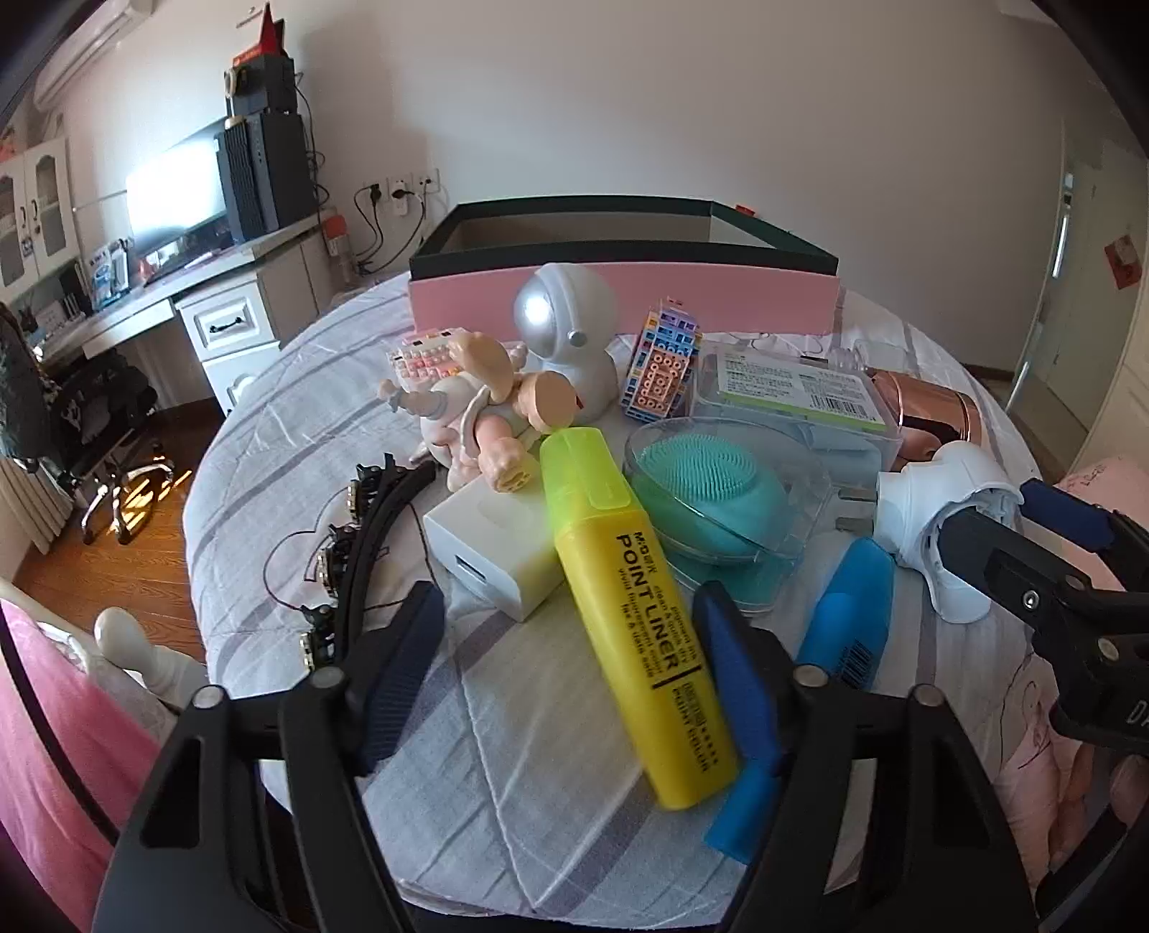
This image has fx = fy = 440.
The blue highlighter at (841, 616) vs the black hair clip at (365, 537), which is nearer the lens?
blue highlighter

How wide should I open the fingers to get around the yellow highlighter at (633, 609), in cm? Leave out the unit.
2.4

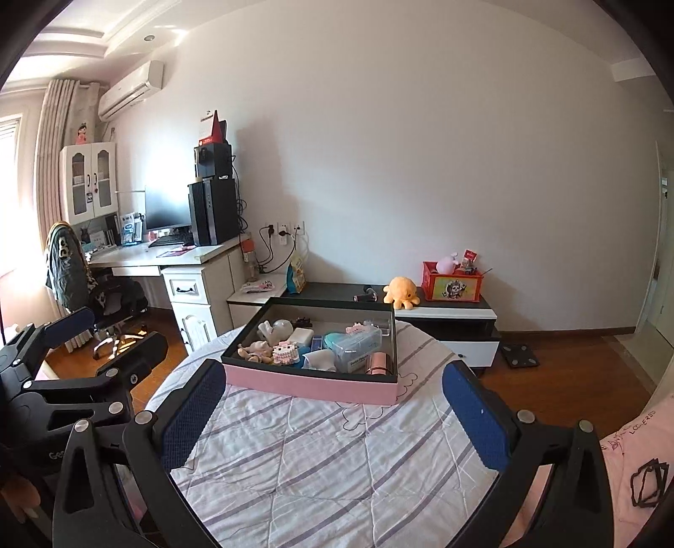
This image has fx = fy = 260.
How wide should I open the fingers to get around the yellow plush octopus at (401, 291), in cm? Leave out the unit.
17.0

